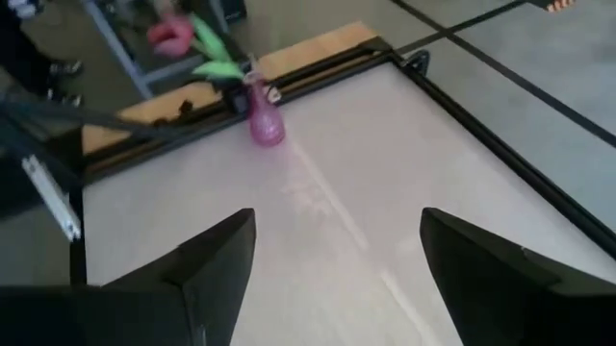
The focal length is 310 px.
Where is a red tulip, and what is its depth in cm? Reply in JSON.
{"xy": [169, 34], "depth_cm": 36.8}
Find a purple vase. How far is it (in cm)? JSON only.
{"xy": [264, 116], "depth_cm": 58.6}
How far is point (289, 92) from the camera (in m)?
0.690
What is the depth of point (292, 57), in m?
0.780
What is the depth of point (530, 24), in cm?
210.4
